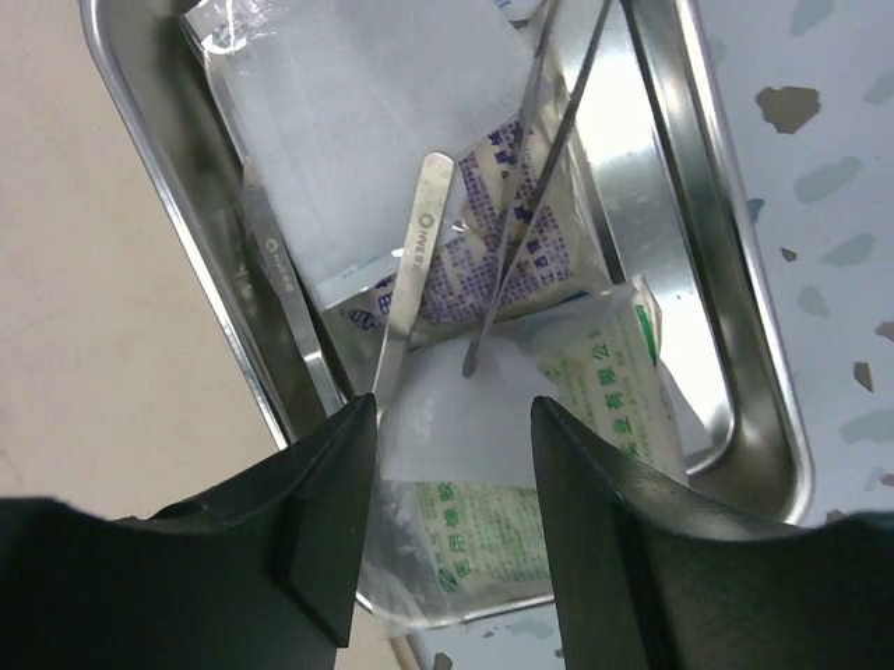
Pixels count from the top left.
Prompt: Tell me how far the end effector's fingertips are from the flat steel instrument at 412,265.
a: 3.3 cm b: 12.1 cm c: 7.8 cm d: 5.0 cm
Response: d

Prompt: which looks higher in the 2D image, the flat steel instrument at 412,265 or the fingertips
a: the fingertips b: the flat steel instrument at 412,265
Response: b

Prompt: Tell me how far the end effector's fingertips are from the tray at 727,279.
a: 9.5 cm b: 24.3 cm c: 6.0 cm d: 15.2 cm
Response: a

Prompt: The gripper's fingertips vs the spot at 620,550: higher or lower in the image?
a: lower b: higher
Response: b

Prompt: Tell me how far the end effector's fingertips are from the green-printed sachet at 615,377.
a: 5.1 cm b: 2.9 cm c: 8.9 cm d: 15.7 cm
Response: a

